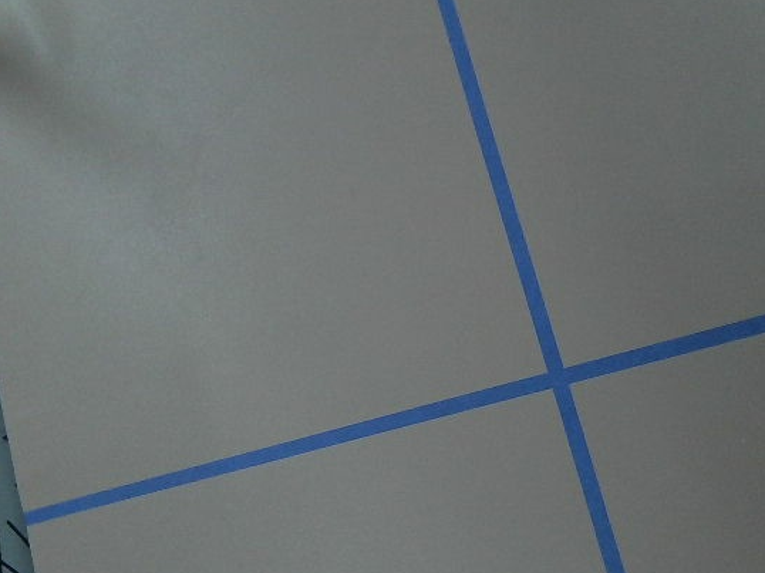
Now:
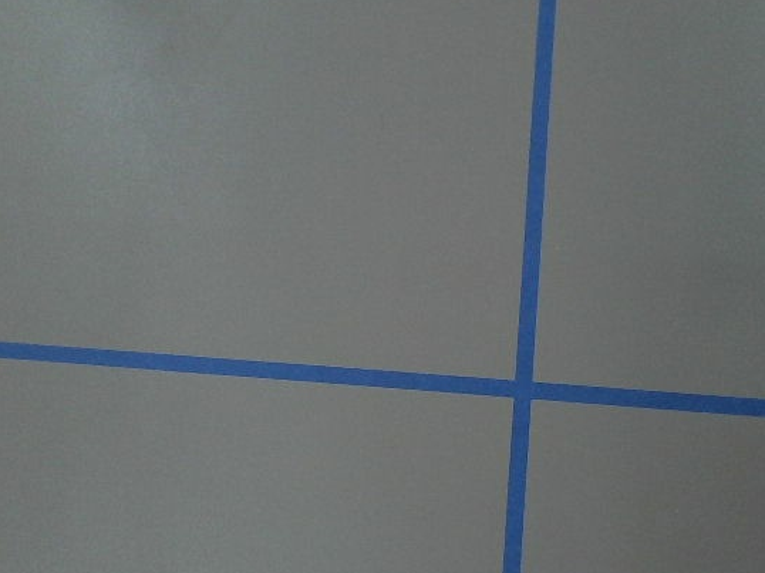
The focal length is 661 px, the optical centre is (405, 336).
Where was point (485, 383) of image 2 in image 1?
[522, 383]
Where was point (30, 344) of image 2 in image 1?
[131, 484]
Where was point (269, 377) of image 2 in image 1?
[334, 444]
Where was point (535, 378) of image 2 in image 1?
[565, 364]
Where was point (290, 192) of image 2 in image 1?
[297, 279]
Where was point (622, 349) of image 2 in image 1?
[634, 309]
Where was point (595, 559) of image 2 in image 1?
[680, 510]
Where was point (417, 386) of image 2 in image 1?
[462, 407]
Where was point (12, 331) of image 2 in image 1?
[114, 478]
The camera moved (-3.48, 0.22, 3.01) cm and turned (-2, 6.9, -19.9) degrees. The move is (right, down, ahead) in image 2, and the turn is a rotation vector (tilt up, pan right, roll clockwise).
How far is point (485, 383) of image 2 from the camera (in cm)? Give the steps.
Same point in image 1: (522, 383)
Lens distortion: small
Without the rotation = (522, 383) rotated by (2, -6.9, 19.9) degrees = (424, 383)
Shift in x = 424 - 485 = -61 px
Pixels from centre = 424 - 405 = 19 px
Depth = (focal length × move right - pixels from centre × move ahead) / shift = (661 × (-3.48) - 19 × 3.01) / (-61) = (-2300.28 - 57.19) / (-61) = -2357.47 / (-61) = 38.6 cm
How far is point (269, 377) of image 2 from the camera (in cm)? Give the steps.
Same point in image 1: (334, 444)
Lens distortion: small
Without the rotation = (334, 444) rotated by (2, -6.9, 19.9) degrees = (225, 378)
Shift in x = 225 - 269 = -44 px
Pixels from centre = 225 - 405 = -180 px
Depth = (focal length × move right - pixels from centre × move ahead) / shift = (661 × (-3.48) - (-180) × 3.01) / (-44) = (-2300.28 - (-541.8)) / (-44) = -1758.48 / (-44) = 40.0 cm
